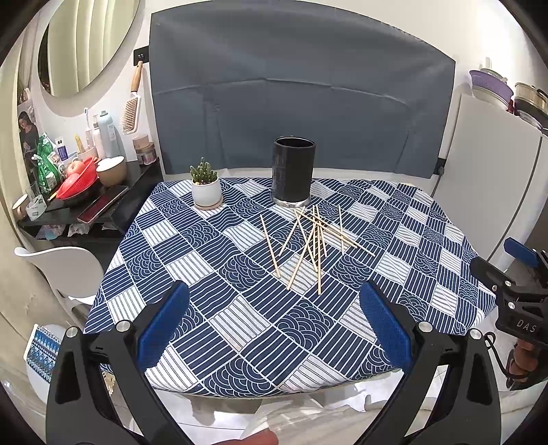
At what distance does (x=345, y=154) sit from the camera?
727 mm

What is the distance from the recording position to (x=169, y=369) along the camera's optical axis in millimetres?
225

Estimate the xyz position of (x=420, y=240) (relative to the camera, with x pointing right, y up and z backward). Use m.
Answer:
(0.402, -0.047, -0.470)

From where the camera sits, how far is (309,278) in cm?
38.1

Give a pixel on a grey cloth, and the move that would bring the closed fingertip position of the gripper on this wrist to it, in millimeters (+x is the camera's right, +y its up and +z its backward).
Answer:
(291,95), offset (61, 441, -450)

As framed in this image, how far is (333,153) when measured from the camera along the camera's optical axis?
72.4 cm

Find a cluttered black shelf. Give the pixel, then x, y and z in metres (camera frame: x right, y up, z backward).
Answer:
[140,181], at (-0.407, 0.128, -0.548)

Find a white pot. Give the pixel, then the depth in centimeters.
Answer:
[206, 186], 49.4 centimeters

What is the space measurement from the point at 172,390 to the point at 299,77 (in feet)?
2.65

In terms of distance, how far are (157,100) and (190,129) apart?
163 mm

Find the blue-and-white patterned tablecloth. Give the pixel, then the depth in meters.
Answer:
[240,308], 0.318 meters

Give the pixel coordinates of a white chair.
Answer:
(64, 270)

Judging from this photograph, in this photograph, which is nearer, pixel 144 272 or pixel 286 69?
pixel 144 272

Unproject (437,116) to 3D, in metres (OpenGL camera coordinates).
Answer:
(0.716, 0.464, -0.614)

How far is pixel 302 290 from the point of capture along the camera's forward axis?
35.6cm

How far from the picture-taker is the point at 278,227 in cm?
48.9

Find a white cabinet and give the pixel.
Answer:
(493,177)

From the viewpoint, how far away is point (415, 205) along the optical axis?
60.6cm

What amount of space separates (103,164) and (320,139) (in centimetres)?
73.2

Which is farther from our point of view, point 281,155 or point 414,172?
point 414,172

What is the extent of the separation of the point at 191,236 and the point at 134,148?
16.61 inches

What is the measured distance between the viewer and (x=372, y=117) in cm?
63.4

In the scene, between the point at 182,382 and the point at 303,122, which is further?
the point at 303,122
